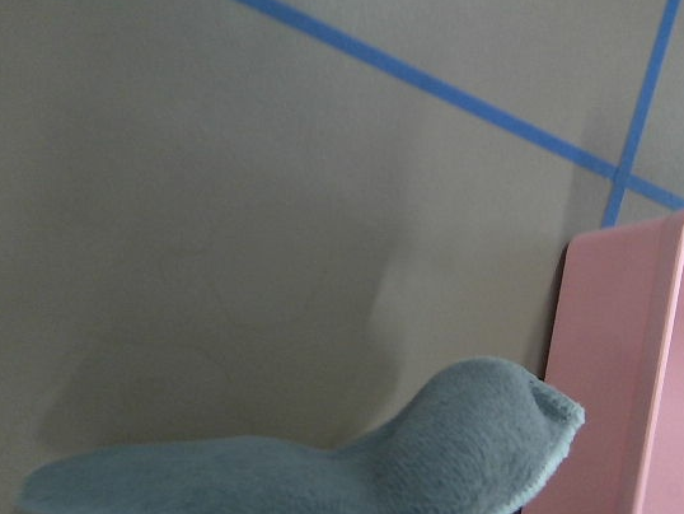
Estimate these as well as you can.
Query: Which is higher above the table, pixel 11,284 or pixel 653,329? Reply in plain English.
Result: Of pixel 11,284 and pixel 653,329, pixel 653,329 is higher.
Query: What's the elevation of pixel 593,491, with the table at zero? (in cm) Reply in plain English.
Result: Relative to the table, the height of pixel 593,491 is 7.0 centimeters.
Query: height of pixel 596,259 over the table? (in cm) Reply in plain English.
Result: Pixel 596,259 is 3.4 centimeters above the table.
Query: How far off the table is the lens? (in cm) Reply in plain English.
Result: The lens's height over the table is 31.9 centimeters.
